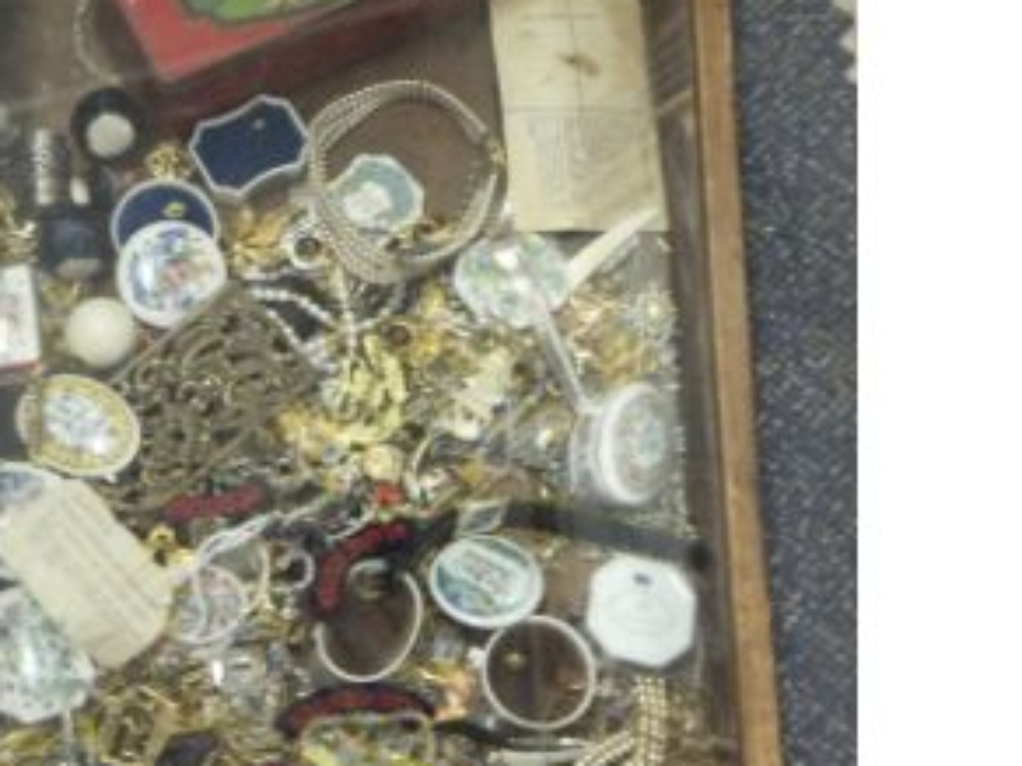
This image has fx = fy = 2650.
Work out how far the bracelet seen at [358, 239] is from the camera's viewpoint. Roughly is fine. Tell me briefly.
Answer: Roughly 1138 millimeters from the viewpoint.
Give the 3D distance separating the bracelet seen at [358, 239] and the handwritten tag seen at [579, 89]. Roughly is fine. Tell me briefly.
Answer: roughly 119 millimeters
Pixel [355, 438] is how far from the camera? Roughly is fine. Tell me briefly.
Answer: The camera is 1112 millimeters from pixel [355, 438].
